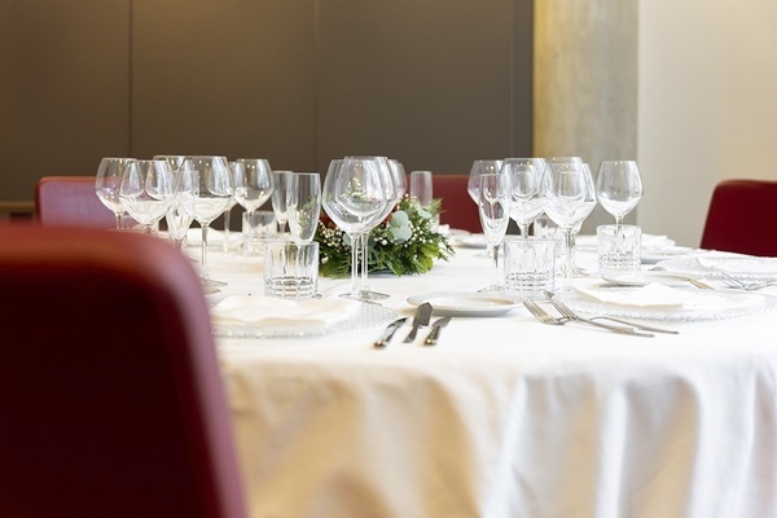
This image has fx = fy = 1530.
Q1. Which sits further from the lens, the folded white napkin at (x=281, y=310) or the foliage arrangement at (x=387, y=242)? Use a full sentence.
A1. Of the foliage arrangement at (x=387, y=242) and the folded white napkin at (x=281, y=310), the one farther from the camera is the foliage arrangement.

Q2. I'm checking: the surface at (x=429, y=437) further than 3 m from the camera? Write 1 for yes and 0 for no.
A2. 0

